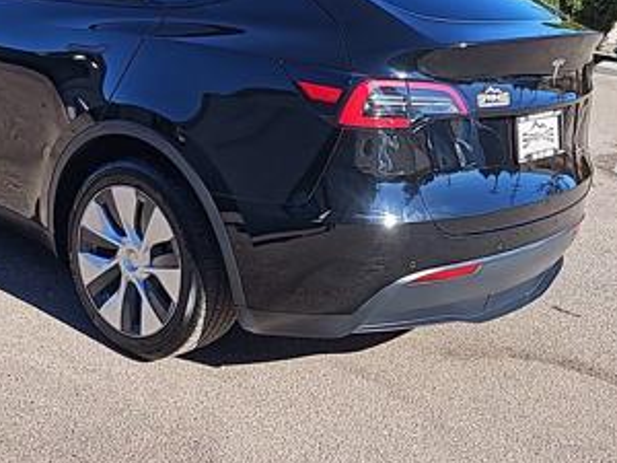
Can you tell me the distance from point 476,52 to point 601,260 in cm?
226

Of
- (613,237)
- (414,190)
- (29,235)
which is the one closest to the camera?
(414,190)

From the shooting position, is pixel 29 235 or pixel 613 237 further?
pixel 613 237

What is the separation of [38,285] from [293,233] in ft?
4.76

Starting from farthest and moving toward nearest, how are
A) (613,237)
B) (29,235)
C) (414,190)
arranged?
(613,237)
(29,235)
(414,190)

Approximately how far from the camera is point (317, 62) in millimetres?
2969

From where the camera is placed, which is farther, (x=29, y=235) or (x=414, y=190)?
(x=29, y=235)

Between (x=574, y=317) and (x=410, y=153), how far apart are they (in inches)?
64.9

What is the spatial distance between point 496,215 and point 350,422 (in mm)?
798

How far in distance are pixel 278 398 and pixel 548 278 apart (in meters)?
1.09

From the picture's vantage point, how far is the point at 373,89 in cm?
290

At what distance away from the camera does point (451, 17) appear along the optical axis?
10.5 ft

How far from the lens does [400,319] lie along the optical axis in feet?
10.4

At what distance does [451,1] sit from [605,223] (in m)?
2.61

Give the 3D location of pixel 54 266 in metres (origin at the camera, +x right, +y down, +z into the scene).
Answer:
(-1.08, 0.15, 4.19)

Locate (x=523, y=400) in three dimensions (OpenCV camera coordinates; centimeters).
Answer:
(72, 57, 354)

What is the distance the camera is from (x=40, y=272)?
412 centimetres

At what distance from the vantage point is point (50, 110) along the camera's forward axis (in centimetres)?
353

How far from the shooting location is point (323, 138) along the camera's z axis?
2935 millimetres

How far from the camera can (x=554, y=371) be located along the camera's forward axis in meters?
3.79

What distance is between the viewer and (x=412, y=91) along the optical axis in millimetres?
2943

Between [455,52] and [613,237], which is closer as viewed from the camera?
[455,52]

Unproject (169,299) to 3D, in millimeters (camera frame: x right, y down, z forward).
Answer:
(-462, 226, 3330)
